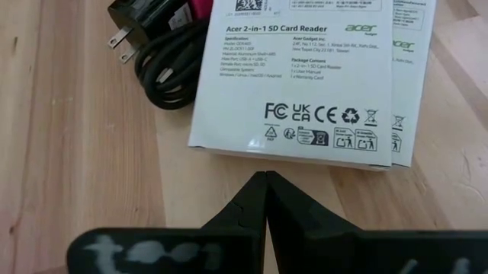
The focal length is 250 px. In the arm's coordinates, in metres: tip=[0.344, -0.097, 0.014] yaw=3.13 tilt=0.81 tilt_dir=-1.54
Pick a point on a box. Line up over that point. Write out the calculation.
Box: at (293, 102)
Where the gripper would land: (267, 192)
Gap right in the picture ≈ 0.012 m
Gap up in the picture ≈ 0.028 m
Picture right, in the arm's axes = (cos(yaw), sin(yaw)) = (cos(3.13), sin(3.13)) = (-1.000, 0.012)
Picture up, in the arm's axes = (-sin(yaw), cos(yaw)) = (-0.012, -1.000)
Move = gap right × picture right + gap up × picture up = 0.012 × (-1.000, 0.012) + 0.028 × (-0.012, -1.000) = (-0.012, -0.028) m
Target = tip + move = (0.344, -0.097) + (-0.012, -0.028) = (0.332, -0.125) m
Length of the move = √((-0.012)² + (-0.028)²) = 0.030 m
Already lined up (within 0.02 m)? 0.030 ≥ 0.02, so no
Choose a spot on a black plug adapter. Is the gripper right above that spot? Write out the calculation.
Black plug adapter: at (145, 18)
Where the gripper would land: (267, 192)
Gap right in the picture ≈ -0.065 m
Gap up in the picture ≈ 0.088 m
Picture right, in the arm's axes = (cos(yaw), sin(yaw)) = (cos(3.13), sin(3.13)) = (-1.000, 0.012)
Picture up, in the arm's axes = (-sin(yaw), cos(yaw)) = (-0.012, -1.000)
Move = gap right × picture right + gap up × picture up = -0.065 × (-1.000, 0.012) + 0.088 × (-0.012, -1.000) = (0.064, -0.089) m
Target = tip + move = (0.344, -0.097) + (0.064, -0.089) = (0.408, -0.186) m
Length of the move = √(0.064² + (-0.089)²) = 0.110 m
Lined up (within 0.02 m)? 0.110 ≥ 0.02, so no
